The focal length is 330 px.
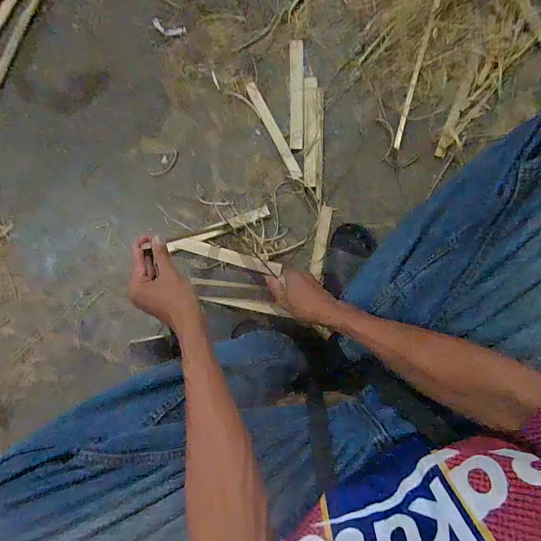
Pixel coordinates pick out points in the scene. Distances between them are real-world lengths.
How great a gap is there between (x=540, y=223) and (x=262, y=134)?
0.50m

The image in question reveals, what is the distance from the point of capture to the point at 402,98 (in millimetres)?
634

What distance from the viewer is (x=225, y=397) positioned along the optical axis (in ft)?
1.22

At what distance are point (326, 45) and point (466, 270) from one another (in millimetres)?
545

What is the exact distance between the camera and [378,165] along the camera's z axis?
0.64 m

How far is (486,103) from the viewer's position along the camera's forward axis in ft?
2.03

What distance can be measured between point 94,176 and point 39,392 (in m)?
0.46

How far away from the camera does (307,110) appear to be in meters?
0.65

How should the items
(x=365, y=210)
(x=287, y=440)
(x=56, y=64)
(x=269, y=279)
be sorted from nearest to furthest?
(x=287, y=440) → (x=269, y=279) → (x=365, y=210) → (x=56, y=64)

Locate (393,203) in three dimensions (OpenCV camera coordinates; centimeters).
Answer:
(23.6, -12.8, 62.5)

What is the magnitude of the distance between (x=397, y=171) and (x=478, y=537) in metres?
0.57

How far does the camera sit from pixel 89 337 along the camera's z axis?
0.68m

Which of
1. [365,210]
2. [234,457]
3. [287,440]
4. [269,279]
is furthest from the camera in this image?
[365,210]

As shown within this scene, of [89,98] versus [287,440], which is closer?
[287,440]

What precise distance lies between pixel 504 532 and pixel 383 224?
0.49 m

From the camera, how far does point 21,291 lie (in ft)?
2.31

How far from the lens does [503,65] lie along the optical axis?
2.004ft

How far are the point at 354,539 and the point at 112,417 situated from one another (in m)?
0.28

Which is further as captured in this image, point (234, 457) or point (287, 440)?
point (287, 440)

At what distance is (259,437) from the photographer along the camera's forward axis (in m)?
0.41

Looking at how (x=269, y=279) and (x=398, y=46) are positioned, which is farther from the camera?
(x=398, y=46)

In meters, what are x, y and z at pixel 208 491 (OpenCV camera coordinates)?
(-0.059, 0.210, 0.310)

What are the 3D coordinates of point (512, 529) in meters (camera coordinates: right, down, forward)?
(0.143, 0.154, 0.193)
